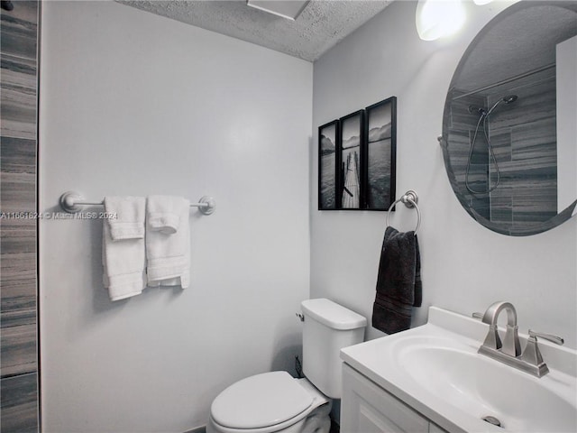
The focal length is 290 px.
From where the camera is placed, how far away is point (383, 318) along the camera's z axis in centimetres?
120

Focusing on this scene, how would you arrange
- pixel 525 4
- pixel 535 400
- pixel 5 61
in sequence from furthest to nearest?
pixel 5 61, pixel 525 4, pixel 535 400

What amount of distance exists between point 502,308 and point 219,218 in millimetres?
1337

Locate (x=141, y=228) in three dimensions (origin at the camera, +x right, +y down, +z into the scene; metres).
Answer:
(-0.71, 0.06, 1.37)

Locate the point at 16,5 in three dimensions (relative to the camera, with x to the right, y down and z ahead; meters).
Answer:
(-1.11, -0.86, 1.16)

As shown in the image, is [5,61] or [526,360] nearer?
[526,360]

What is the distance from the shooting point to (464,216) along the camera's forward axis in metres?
1.05

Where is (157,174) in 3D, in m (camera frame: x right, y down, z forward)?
(-0.69, -0.22, 1.49)

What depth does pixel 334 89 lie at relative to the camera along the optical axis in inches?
68.1

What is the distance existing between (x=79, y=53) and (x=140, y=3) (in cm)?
38

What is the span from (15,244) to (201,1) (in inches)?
53.2

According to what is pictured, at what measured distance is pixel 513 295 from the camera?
917mm

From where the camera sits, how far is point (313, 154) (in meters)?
1.93

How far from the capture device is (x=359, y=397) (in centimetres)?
88

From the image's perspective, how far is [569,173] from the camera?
791mm

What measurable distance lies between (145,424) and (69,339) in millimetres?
592

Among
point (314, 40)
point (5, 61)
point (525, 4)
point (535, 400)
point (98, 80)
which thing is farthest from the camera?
point (314, 40)

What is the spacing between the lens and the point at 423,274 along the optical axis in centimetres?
119

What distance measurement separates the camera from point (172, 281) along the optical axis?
1.47 m

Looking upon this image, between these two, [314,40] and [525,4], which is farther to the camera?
[314,40]

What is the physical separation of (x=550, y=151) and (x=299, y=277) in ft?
4.66

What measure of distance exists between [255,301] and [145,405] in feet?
2.48

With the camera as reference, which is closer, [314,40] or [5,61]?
[5,61]
